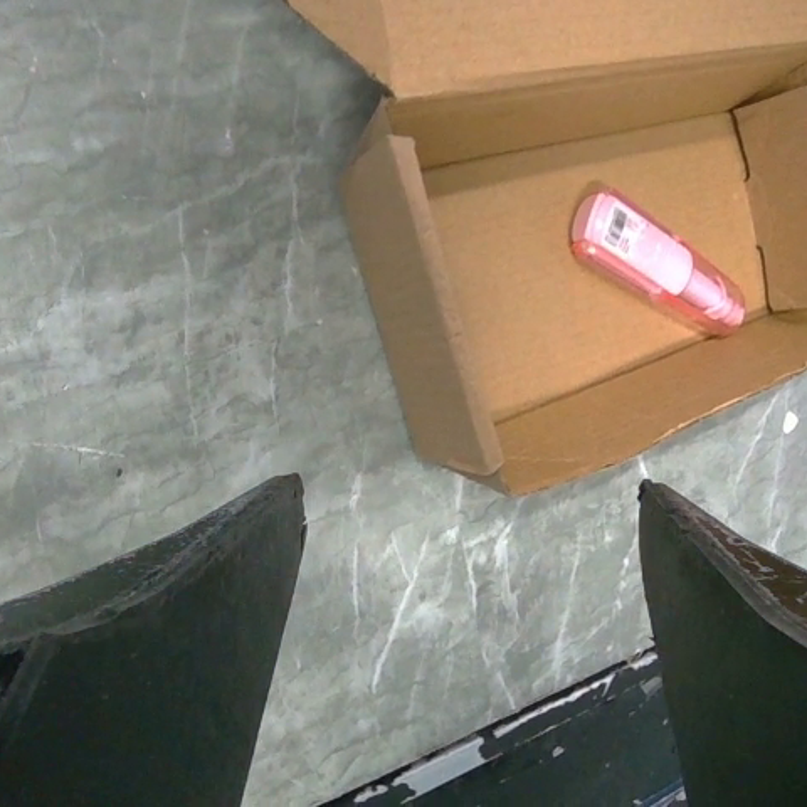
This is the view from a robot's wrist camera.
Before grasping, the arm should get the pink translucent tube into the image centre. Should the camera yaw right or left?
Right.
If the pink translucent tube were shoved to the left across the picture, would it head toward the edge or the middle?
The middle.
